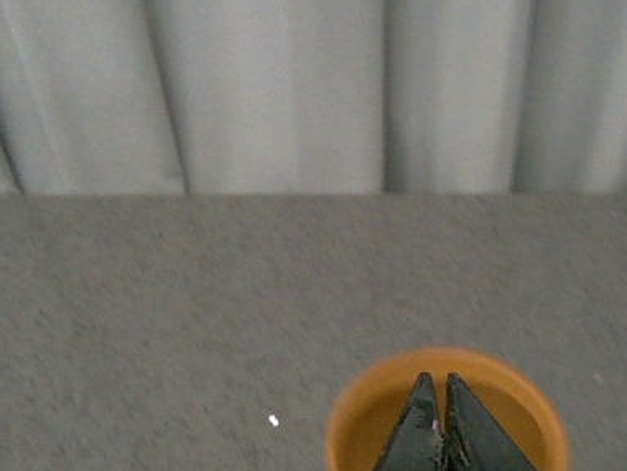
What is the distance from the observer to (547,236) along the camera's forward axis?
1.671 ft

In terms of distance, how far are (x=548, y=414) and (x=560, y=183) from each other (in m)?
0.410

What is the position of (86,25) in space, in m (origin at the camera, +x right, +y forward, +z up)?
(-0.162, 0.485, 0.151)

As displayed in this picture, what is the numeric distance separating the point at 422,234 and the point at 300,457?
217mm

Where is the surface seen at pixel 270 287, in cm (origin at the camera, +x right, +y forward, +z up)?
(-3.0, 48.2, -3.8)

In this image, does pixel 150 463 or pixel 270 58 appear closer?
pixel 150 463

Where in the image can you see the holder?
(509,422)

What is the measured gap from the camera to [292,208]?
21.91 inches

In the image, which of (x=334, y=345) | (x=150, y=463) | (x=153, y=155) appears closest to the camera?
(x=150, y=463)

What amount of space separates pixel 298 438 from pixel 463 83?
0.302m

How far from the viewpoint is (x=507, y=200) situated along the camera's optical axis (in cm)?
55.0

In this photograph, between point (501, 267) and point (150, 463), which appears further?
point (501, 267)

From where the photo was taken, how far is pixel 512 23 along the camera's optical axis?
0.468 meters

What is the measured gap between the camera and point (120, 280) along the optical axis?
0.498 m

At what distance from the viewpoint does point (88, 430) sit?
394mm

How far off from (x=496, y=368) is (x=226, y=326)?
243 millimetres

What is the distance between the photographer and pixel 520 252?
49.7 centimetres

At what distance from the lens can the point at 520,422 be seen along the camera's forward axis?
23.9 cm
